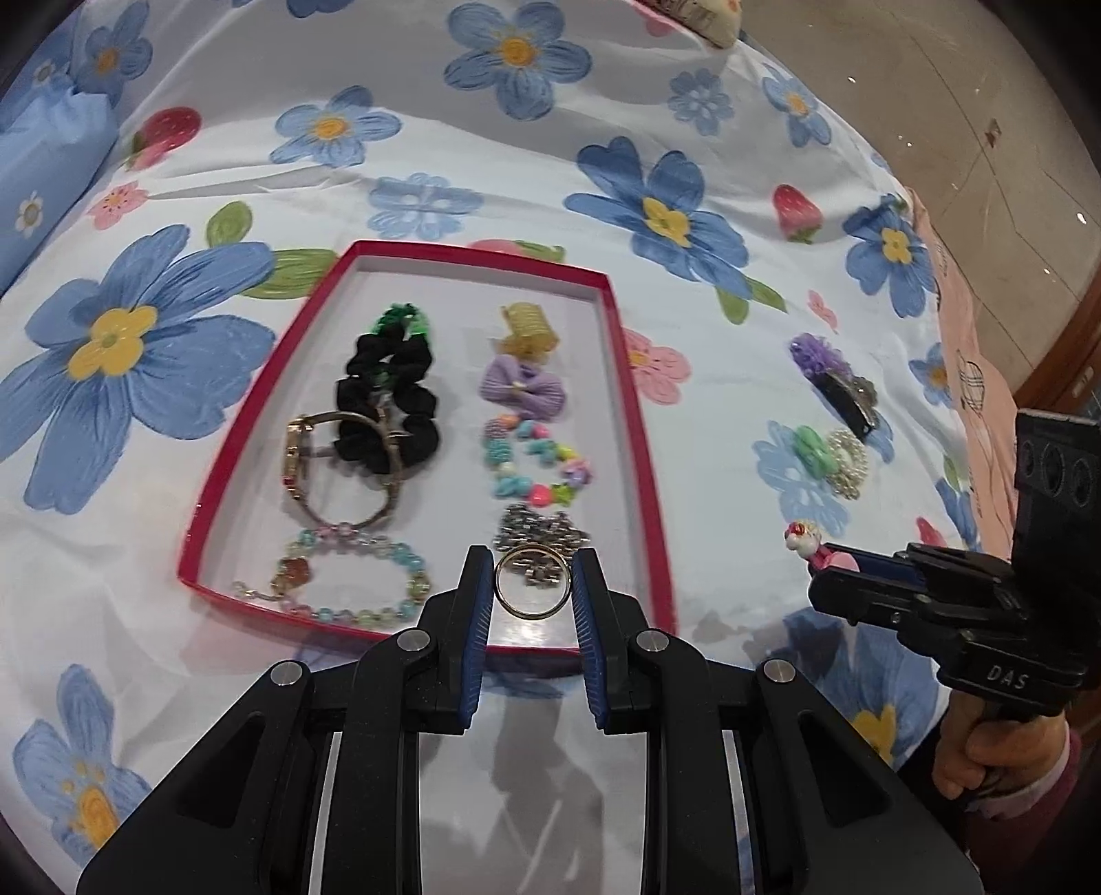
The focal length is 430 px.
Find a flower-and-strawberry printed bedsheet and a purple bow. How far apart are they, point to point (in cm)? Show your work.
Flower-and-strawberry printed bedsheet: pixel (571, 131), depth ≈ 41.1 cm
Purple bow: pixel (514, 383), depth ≈ 24.6 cm
Gap across the image ≈ 35.9 cm
Depth gap = 41.1 − 24.6 = 16.5 cm
Distance = √(gap across the image² + depth gap²) = √(35.9² + 16.5²) = 39.5 cm
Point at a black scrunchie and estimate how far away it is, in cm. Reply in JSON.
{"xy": [399, 374], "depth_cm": 21.1}
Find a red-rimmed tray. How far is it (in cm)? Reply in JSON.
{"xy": [242, 523], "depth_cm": 16.7}
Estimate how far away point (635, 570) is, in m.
0.20
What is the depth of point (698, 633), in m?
0.19
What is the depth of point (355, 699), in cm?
6.0
